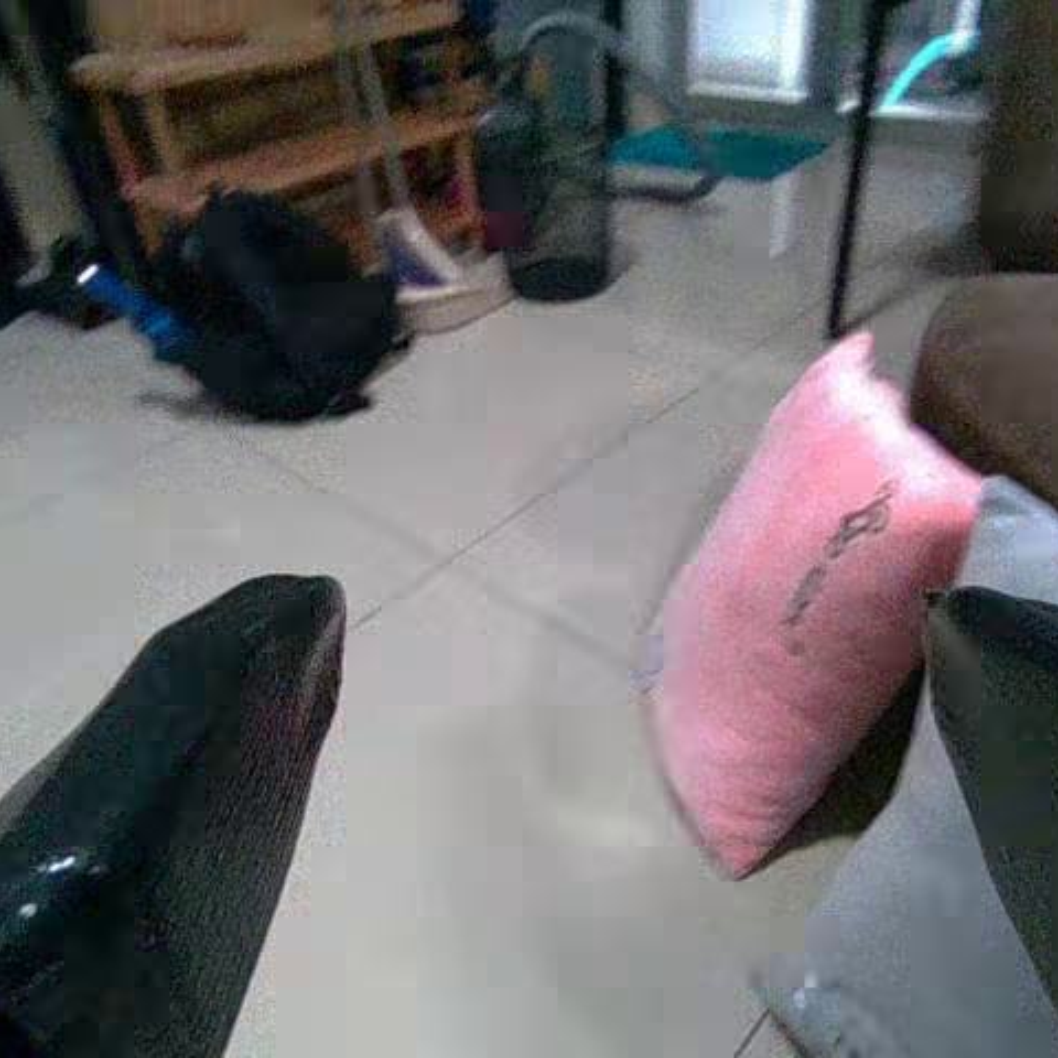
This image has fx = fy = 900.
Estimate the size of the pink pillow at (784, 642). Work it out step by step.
Physical span ~ 34.7 cm
Edges: (687, 810), (910, 427)
Apparent span = sqrt((910 - 687)**2 + (810 - 427)**2) = 443 px
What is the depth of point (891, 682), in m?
0.613
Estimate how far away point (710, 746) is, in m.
0.701
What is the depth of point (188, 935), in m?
0.066
